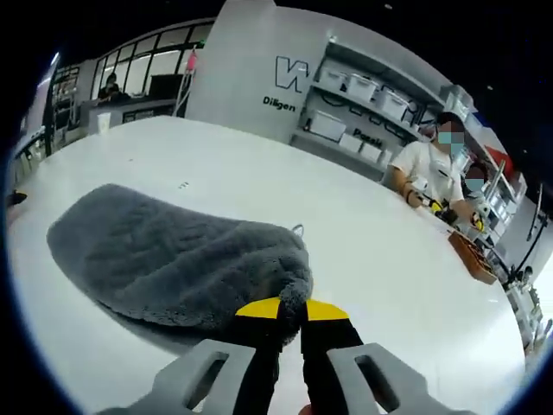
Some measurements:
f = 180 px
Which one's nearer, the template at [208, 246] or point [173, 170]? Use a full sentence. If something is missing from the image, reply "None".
None
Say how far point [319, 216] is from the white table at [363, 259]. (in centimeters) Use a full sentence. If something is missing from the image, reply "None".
The Euclidean distance from point [319, 216] to the white table at [363, 259] measures 12.8 cm.
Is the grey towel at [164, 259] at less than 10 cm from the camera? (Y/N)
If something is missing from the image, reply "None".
N
